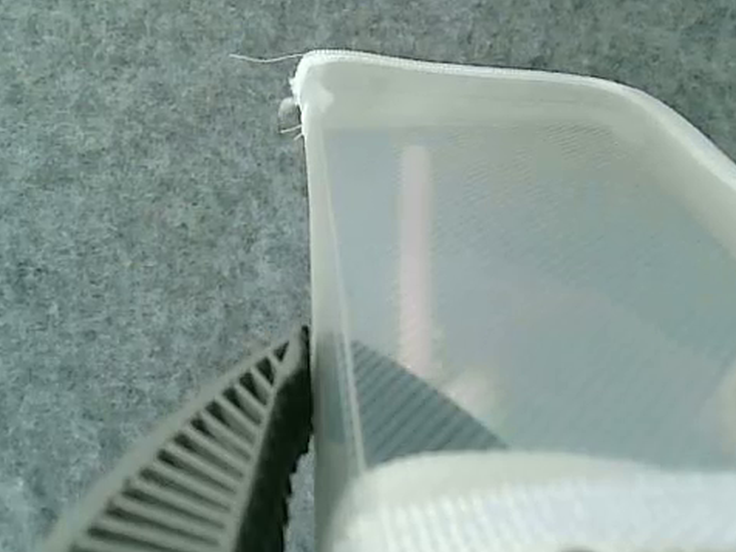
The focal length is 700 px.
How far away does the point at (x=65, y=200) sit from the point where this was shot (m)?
Approximately 0.256 m.
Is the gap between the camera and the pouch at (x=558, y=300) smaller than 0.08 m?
No.
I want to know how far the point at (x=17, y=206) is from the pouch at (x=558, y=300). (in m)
Approximately 0.193 m.
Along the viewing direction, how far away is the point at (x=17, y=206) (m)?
Approximately 0.256 m.
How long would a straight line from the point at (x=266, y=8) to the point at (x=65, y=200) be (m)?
Approximately 0.104 m.
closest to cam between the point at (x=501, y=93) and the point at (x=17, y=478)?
The point at (x=501, y=93).
